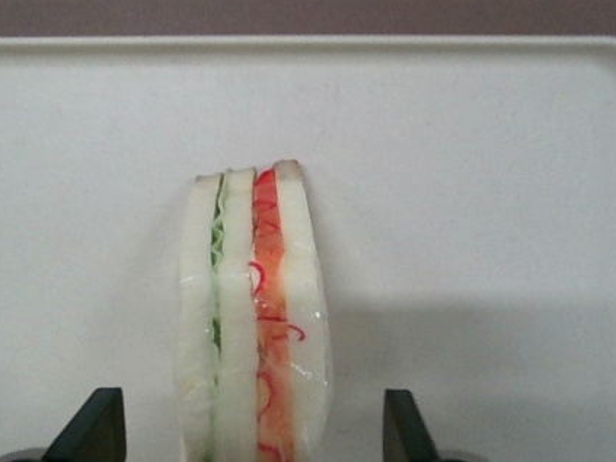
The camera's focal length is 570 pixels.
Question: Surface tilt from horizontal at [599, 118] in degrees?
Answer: 0

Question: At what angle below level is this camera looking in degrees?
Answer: 87

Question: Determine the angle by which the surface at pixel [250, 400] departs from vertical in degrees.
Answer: 78

